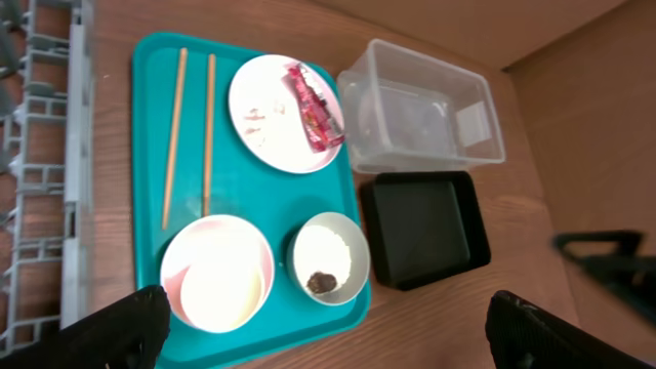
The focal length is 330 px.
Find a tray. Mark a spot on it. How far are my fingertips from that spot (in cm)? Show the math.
Where the fingertips would meet: at (325, 303), depth ≈ 9.5 cm
Tray: at (260, 194), depth ≈ 45.3 cm
Ahead = object depth − fingertip depth = 45.3 − 9.5 = 35.8 cm
Right of the fingertips ≈ -9.2 cm
Down from the fingertips ≈ -2.2 cm
Total distance = √(ahead² + right² + down²) = √(35.8² + (-9.2)² + (-2.2)²) = 37.0 cm
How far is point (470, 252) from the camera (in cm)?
66.3
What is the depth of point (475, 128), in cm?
68.2
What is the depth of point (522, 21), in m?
0.750
